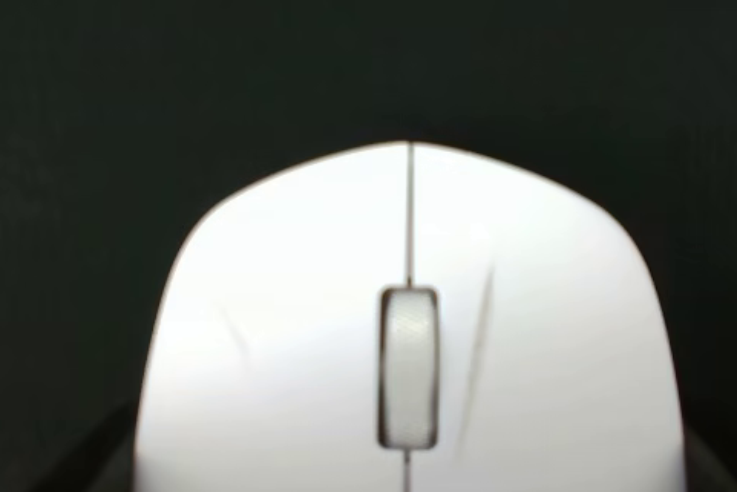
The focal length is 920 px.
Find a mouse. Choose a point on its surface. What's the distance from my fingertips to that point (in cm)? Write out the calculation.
Where the fingertips would meet: at (405, 442), depth ≈ 12.0 cm
Mouse: at (408, 368), depth ≈ 9.9 cm
Ahead = object depth - fingertip depth = 9.9 - 12.0 = -2.1 cm
Right of the fingertips ≈ 0.0 cm
Down from the fingertips ≈ -1.3 cm
Distance = sqrt(ahead^2 + right^2 + down^2) = sqrt((-2.1)^2 + 0.0^2 + (-1.3)^2) = 2.5 cm
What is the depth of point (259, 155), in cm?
12.6
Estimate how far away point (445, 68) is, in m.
0.125
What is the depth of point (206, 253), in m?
0.103
